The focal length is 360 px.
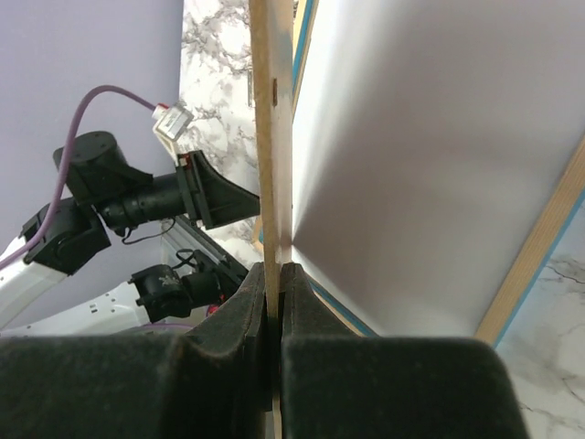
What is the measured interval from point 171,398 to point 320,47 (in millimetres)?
447

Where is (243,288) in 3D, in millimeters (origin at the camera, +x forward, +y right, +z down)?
(109, -16, 20)

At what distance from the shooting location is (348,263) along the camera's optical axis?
0.42 m

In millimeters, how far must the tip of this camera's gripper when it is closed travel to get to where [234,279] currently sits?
492

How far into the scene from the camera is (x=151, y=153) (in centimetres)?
79.6

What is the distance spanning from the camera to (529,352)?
0.924 feet

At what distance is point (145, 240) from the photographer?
0.87m

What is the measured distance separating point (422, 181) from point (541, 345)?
0.536 feet

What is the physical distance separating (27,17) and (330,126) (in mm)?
570

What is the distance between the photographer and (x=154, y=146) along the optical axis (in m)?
0.80

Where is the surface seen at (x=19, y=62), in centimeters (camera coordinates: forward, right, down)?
(60.9, -47.3, -27.3)

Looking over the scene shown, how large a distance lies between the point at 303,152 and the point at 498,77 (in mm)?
236

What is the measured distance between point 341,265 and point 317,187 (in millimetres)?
101

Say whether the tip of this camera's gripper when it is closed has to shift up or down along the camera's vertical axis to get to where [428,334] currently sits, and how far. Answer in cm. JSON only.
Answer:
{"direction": "down", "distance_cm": 9.1}

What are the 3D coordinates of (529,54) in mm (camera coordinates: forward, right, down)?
(260, 172, -122)

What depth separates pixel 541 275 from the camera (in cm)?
26.9

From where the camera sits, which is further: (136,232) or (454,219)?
(136,232)

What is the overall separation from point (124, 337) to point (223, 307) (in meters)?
0.06

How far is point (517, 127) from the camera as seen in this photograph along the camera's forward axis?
271mm

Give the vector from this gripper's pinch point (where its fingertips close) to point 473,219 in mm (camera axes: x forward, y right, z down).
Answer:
(156, 158, -21)

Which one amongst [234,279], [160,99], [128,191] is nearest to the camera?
[128,191]

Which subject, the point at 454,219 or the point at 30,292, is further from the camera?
the point at 30,292

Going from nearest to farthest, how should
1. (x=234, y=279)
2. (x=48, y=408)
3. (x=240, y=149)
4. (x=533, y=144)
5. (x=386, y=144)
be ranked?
(x=48, y=408)
(x=533, y=144)
(x=386, y=144)
(x=240, y=149)
(x=234, y=279)

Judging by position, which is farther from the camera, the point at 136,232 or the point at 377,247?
the point at 136,232

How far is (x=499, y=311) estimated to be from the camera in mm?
296

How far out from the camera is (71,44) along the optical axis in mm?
643

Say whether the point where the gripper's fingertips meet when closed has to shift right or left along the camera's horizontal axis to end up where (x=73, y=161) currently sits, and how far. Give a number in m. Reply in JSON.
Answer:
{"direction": "left", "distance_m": 0.227}
